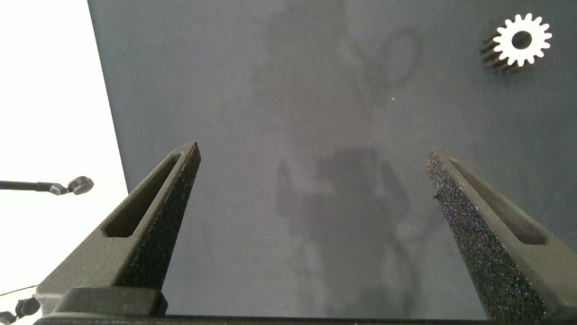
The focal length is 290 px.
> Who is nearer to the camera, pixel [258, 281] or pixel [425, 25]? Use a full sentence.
Depth-wise, of pixel [258, 281] and pixel [425, 25], the nearer is pixel [425, 25].
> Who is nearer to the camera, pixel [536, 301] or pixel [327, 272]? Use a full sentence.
Depth-wise, of pixel [536, 301] and pixel [327, 272], the nearer is pixel [536, 301].
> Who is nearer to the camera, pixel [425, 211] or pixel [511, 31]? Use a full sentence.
Depth-wise, of pixel [425, 211] and pixel [511, 31], the nearer is pixel [511, 31].
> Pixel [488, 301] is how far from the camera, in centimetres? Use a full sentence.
Measured from the camera, pixel [488, 301] is 8.4 cm away.
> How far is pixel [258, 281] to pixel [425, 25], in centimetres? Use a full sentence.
Taking depth into account, pixel [258, 281] and pixel [425, 25] are 31.8 cm apart.
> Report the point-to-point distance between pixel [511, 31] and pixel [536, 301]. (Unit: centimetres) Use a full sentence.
The vector from pixel [511, 31] to pixel [536, 301] has a length of 26.1 cm.
